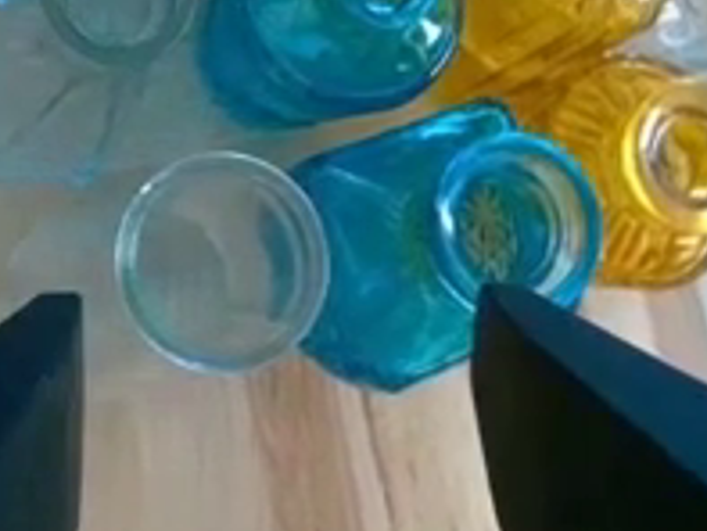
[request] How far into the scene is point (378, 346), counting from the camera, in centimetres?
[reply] It's about 31.1 centimetres away.
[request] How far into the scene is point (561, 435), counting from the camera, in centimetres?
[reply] It's about 9.0 centimetres away.
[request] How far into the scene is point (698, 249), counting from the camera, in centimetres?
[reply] It's about 35.9 centimetres away.
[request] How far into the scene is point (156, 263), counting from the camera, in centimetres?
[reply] It's about 24.3 centimetres away.
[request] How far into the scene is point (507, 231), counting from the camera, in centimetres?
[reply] It's about 29.6 centimetres away.
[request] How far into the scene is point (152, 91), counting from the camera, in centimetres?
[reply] It's about 38.9 centimetres away.
